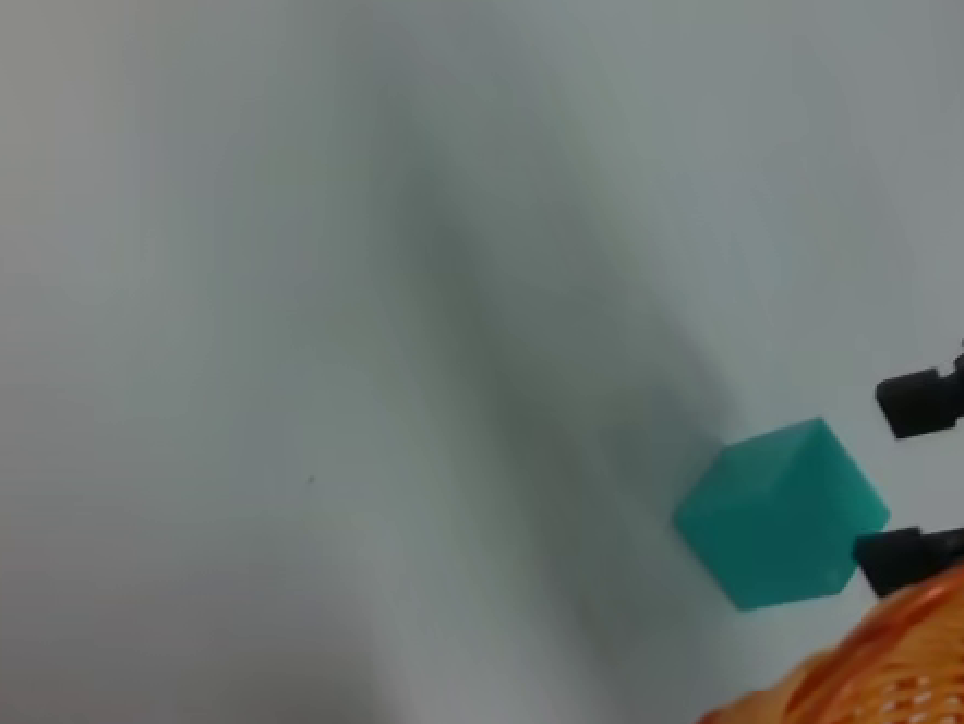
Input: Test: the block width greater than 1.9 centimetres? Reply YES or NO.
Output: YES
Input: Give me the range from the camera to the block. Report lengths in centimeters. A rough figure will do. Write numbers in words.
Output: thirty-four centimetres
